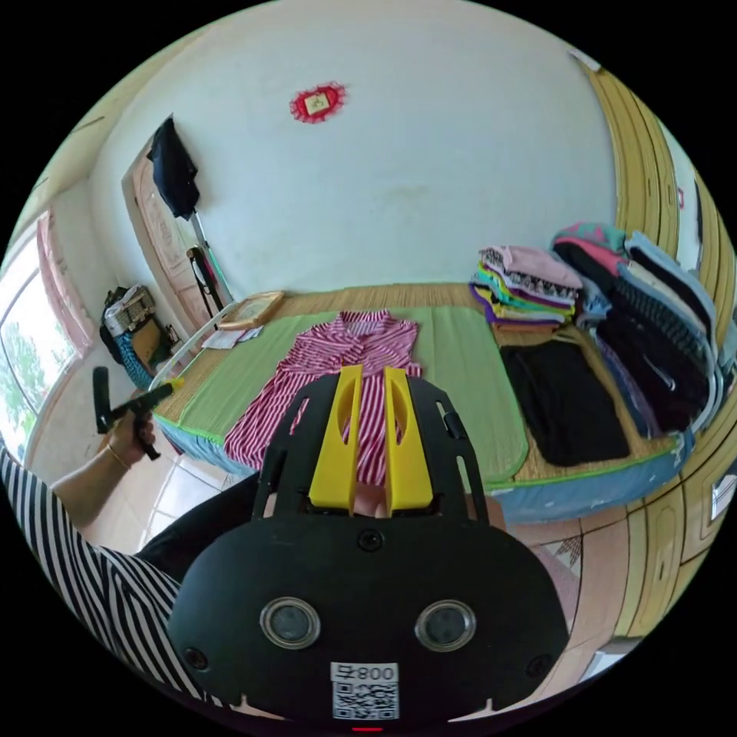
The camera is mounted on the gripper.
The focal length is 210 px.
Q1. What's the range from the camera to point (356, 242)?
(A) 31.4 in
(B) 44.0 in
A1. B

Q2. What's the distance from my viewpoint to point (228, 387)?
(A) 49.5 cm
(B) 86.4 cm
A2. B

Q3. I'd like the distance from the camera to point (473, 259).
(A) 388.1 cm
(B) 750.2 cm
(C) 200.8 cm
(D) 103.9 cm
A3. D

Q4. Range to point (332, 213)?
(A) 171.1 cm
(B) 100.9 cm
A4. B

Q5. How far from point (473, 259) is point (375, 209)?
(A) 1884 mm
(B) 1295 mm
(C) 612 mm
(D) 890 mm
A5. C

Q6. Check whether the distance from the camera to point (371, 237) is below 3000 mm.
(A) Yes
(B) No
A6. A

